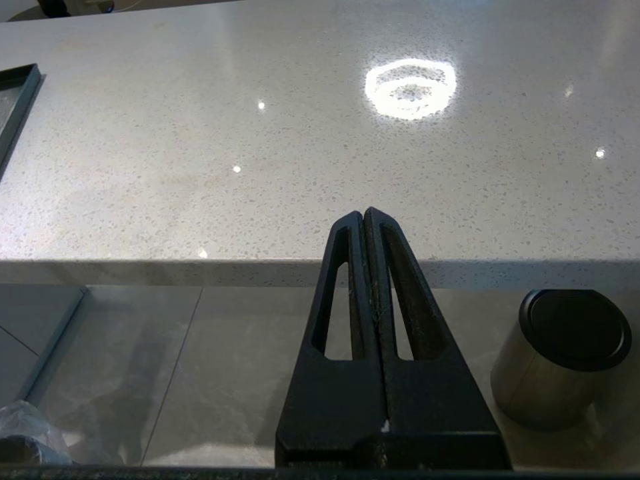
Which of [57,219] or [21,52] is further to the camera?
[21,52]

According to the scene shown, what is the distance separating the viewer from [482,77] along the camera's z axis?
0.483 metres

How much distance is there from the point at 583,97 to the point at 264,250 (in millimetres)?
365

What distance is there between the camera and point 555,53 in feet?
1.635

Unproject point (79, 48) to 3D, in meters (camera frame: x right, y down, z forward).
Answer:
(-0.391, -0.313, 0.707)

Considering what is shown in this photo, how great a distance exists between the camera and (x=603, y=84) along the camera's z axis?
445 millimetres

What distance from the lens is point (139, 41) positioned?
0.696 meters

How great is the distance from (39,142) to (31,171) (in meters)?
0.062

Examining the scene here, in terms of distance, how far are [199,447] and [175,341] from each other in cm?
32.0

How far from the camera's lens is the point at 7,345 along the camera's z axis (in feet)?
3.511

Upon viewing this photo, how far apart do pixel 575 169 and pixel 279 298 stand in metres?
1.022

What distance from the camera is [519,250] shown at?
0.316 metres

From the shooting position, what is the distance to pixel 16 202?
0.442 meters

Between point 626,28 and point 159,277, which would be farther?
point 626,28

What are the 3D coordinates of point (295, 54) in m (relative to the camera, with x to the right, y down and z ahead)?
(-0.032, -0.252, 0.583)

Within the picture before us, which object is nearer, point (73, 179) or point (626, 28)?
point (73, 179)

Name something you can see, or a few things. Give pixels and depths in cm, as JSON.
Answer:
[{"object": "black lid", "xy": [562, 354], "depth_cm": 78.0}]

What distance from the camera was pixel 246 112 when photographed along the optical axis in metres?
0.498
